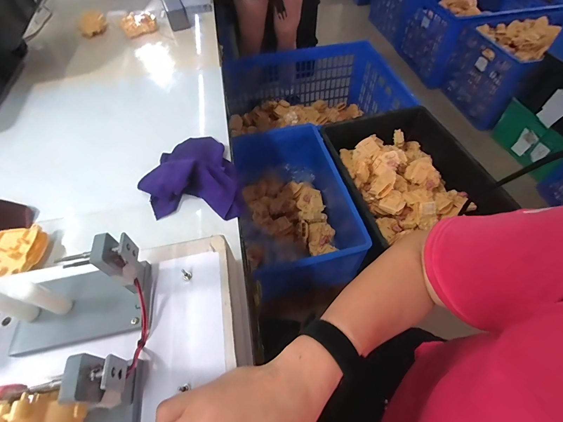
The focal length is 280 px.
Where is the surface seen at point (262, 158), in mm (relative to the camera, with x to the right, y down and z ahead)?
(-74, -199, 1068)

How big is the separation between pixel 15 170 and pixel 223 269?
1.515 feet

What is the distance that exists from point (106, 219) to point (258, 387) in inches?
14.45

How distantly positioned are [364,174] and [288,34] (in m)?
0.963

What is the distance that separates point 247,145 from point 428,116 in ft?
2.135

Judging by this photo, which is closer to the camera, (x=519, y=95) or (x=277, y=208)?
(x=277, y=208)

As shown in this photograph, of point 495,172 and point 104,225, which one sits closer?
point 104,225

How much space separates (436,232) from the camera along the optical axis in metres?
0.283

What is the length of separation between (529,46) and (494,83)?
0.241m

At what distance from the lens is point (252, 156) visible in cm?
105.8

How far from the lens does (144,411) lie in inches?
9.07

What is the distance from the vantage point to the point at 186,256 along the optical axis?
1.034 feet

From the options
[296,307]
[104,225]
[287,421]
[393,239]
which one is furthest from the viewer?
[296,307]

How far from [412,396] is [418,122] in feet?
3.090

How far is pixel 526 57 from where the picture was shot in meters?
1.452

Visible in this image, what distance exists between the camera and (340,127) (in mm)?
1018

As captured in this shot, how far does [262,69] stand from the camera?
160.9 cm

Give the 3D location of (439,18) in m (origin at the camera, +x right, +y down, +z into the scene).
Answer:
(0.994, -1.215, 1.775)

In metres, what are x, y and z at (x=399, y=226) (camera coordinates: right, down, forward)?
(0.363, 0.049, 0.868)

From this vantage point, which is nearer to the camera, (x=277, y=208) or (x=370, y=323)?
(x=370, y=323)

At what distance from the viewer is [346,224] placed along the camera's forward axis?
3.111ft

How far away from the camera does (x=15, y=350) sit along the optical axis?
25.5cm

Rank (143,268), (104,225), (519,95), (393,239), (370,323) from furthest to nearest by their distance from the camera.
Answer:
(519,95), (393,239), (104,225), (143,268), (370,323)
